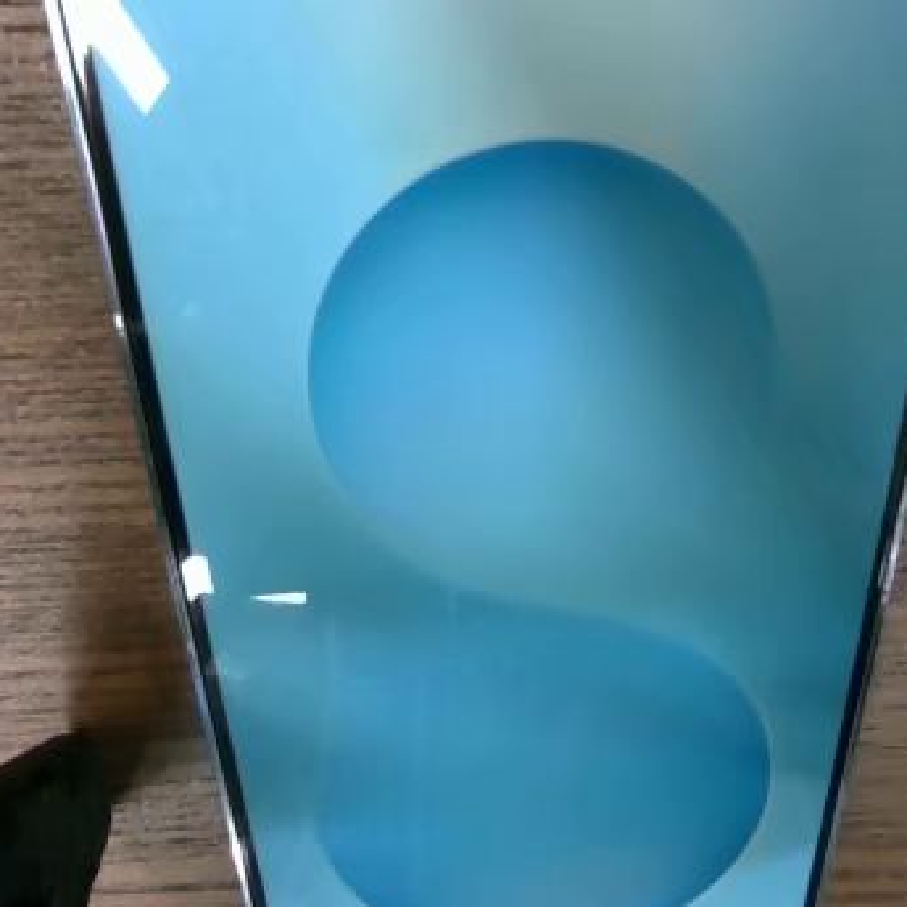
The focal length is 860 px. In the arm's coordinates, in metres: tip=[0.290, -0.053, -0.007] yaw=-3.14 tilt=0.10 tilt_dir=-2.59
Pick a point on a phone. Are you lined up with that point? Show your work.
Phone: at (533, 238)
Where the gripper would land: (516, 763)
Gap right in the picture ≈ 0.001 m
Gap up in the picture ≈ 0.058 m
Picture right, in the arm's axes = (cos(yaw), sin(yaw)) = (cos(-3.14), sin(-3.14)) = (-1.000, -0.002)
Picture up, in the arm's axes = (-sin(yaw), cos(yaw)) = (0.002, -1.000)
Move = gap right × picture right + gap up × picture up = 0.001 × (-1.000, -0.002) + 0.058 × (0.002, -1.000) = (-0.001, -0.058) m
New position = tip + move = (0.290, -0.053) + (-0.001, -0.058) = (0.289, -0.111) m
Distance to move = √((-0.001)² + (-0.058)²) = 0.058 m
Lined up (within 0.02 m)? 0.058 ≥ 0.02, so no
